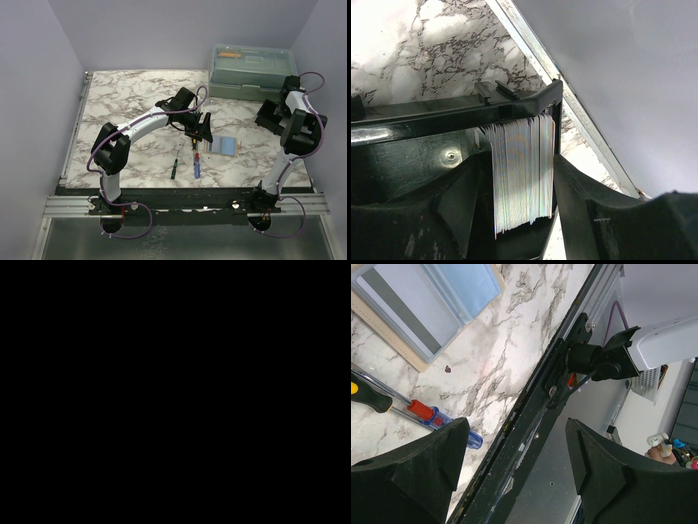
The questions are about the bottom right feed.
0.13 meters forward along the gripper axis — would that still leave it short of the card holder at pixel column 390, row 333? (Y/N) N
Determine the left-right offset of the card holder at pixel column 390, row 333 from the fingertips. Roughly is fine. left by 12 centimeters
